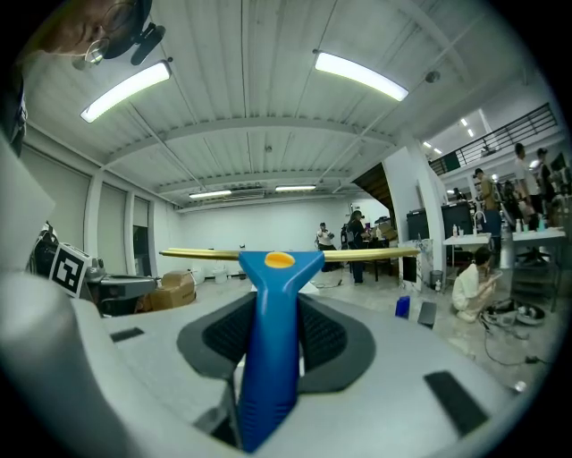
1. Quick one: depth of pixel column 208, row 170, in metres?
2.713
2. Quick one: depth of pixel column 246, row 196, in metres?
3.935
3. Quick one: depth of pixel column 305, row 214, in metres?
4.851
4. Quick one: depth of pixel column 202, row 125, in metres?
1.454
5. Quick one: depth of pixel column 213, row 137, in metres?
1.797
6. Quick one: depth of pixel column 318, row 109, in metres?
1.505
